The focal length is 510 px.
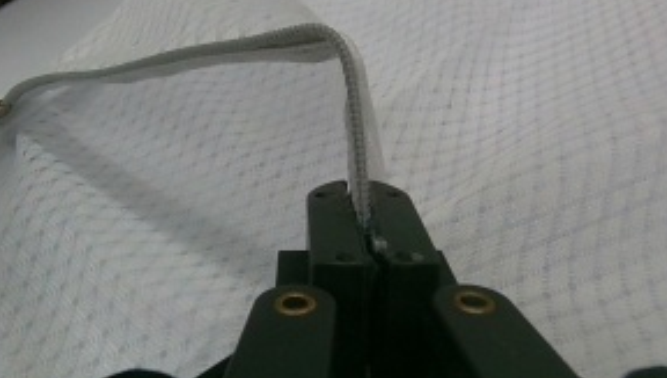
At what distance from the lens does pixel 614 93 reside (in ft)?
0.585

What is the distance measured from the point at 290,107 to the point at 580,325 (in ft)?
0.366

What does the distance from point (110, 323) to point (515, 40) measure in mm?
177

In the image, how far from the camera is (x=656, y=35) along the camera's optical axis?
0.195 m

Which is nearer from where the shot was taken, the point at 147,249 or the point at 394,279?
the point at 394,279

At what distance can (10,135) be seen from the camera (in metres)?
0.184

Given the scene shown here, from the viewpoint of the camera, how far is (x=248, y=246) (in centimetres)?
14.2

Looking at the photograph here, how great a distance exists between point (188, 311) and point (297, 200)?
46mm

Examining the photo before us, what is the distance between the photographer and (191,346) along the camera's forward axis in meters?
0.124

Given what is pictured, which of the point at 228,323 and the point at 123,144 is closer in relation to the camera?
the point at 228,323

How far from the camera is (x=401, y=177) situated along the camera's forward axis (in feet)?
0.537

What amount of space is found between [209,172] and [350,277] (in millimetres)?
97

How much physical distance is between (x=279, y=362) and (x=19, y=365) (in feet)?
0.358

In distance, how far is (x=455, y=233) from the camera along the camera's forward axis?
14.8cm

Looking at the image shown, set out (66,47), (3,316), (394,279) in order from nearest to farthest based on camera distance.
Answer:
1. (394,279)
2. (3,316)
3. (66,47)

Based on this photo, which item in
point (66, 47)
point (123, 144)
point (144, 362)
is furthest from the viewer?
point (66, 47)

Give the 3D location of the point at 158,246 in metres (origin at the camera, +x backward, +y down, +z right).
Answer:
(-0.150, 0.018, -0.053)

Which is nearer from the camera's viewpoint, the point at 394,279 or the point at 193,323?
the point at 394,279

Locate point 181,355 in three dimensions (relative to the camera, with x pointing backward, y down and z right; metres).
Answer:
(-0.120, 0.041, -0.037)

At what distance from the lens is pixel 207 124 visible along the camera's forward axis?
0.175 metres

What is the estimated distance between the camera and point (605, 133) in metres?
0.166

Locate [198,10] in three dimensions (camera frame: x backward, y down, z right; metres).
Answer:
(-0.223, -0.078, -0.060)

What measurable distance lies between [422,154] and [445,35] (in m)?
0.065
